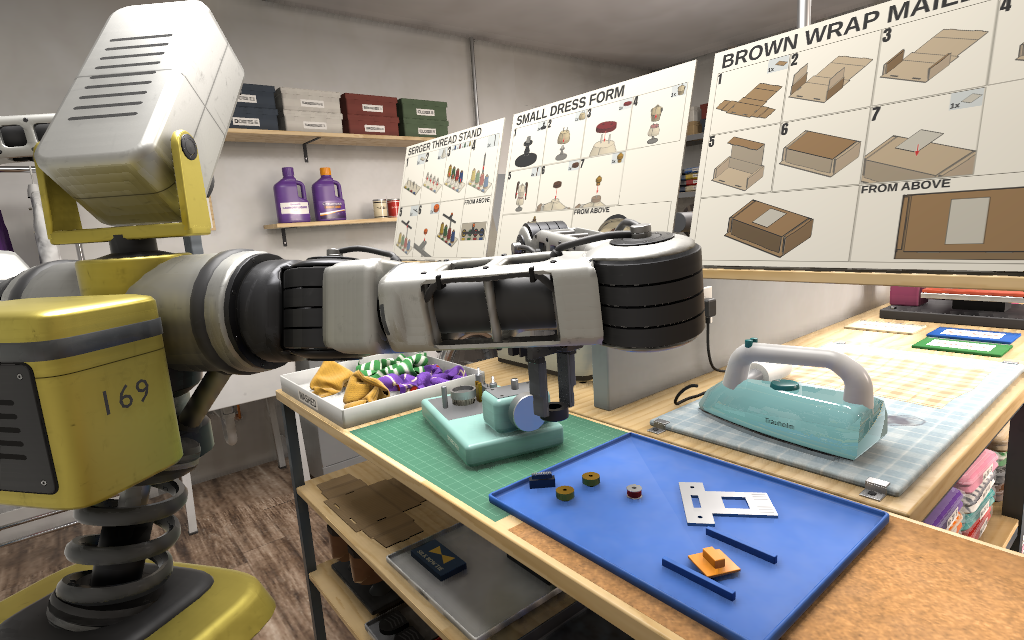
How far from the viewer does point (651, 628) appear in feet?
1.665

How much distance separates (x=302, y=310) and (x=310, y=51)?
10.115 ft

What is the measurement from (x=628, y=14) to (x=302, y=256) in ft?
8.051

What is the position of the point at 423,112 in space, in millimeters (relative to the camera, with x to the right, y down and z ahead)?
(-520, -1219, 3278)

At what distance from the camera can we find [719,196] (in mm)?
759

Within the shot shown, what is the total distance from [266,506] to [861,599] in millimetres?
2624

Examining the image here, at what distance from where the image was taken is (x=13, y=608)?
55.6 centimetres

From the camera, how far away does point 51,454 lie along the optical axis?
43.7cm

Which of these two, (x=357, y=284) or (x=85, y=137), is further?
(x=85, y=137)

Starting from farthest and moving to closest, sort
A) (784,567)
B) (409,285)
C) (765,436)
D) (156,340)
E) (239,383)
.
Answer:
(239,383), (765,436), (784,567), (156,340), (409,285)

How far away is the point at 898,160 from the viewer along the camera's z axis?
599 mm

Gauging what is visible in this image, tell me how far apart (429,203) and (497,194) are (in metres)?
2.552

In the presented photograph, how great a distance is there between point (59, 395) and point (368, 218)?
3.045m

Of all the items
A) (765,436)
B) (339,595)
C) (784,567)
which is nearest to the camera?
(784,567)

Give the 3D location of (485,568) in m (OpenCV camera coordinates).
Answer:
(-0.049, 0.456, 1.024)

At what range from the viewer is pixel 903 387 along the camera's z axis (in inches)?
41.71

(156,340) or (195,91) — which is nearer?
(156,340)

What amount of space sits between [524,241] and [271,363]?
32.0 cm

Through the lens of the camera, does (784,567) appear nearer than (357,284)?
No

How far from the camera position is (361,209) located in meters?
3.325

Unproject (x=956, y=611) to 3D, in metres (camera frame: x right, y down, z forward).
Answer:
(0.399, 0.262, 0.501)

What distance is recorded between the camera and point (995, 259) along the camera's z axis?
52.9cm

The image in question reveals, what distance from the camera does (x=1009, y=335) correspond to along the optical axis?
4.591ft
